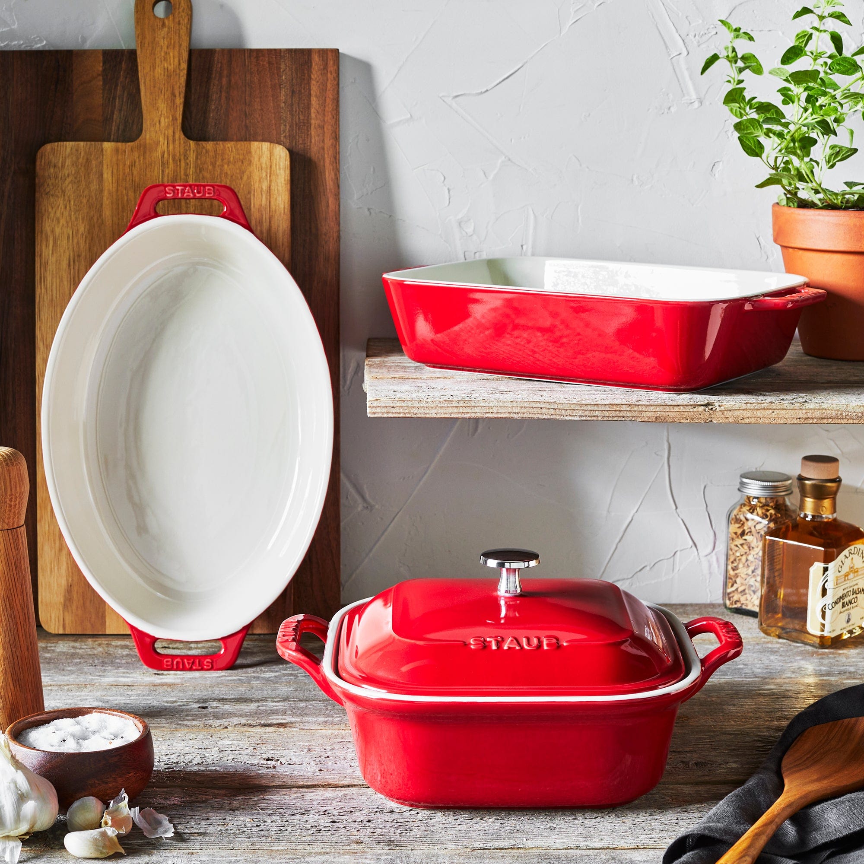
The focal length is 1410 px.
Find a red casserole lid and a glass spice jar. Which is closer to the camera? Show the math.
Red casserole lid: at (508, 637), depth ≈ 77.9 cm
Glass spice jar: at (751, 535), depth ≈ 99.3 cm
Comparison: 77.9 < 99.3
Answer: red casserole lid
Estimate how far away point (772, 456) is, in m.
1.015
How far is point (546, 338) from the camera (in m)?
0.832
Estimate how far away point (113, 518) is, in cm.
94.9
